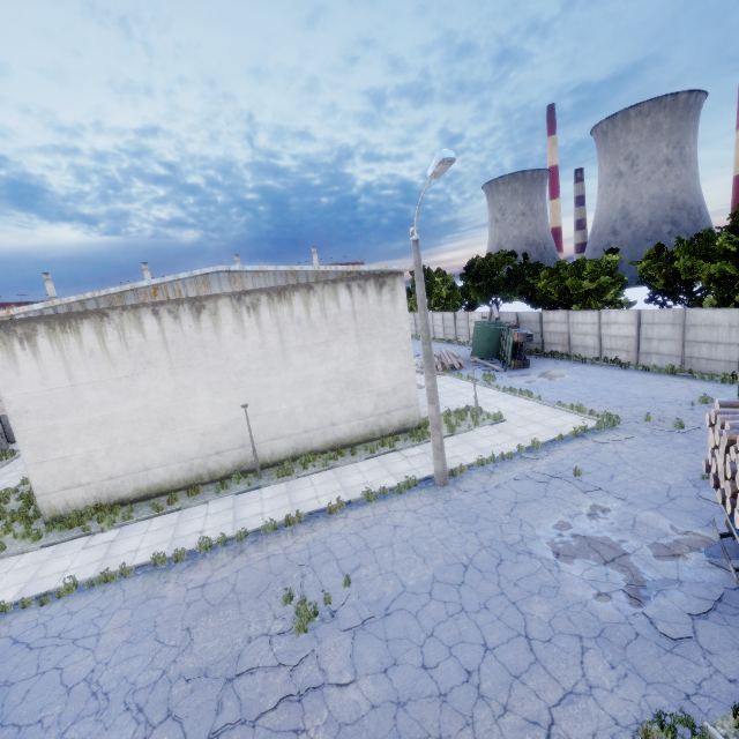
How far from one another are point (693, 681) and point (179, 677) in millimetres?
9430

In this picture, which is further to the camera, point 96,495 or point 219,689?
point 96,495

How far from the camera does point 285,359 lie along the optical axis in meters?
16.5

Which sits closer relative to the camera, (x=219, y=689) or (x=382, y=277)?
(x=219, y=689)

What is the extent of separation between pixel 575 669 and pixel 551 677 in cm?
49

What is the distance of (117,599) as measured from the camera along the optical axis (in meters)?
9.97

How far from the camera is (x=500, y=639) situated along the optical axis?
7.36 metres

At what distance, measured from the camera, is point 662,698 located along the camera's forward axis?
6.00 m

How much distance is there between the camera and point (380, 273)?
56.7 feet

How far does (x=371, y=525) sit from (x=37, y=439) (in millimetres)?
13080

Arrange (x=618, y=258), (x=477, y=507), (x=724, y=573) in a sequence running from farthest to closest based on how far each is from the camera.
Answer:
(x=618, y=258) → (x=477, y=507) → (x=724, y=573)

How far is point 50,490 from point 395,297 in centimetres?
1625

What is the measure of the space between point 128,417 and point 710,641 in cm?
1814

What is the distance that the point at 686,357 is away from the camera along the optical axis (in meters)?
22.0

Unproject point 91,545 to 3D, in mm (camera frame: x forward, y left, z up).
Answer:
(12609, 9477, -6009)

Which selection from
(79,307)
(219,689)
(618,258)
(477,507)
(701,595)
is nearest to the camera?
(219,689)

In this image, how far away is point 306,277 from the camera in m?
16.3

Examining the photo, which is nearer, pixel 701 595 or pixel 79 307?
pixel 701 595

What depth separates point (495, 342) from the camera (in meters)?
33.0

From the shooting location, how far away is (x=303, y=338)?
653 inches

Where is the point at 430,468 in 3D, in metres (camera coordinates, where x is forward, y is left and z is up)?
(14.79, -2.43, -3.95)

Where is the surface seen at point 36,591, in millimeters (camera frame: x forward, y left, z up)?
(10758, 9699, -6471)

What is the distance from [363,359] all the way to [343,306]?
2.66 m
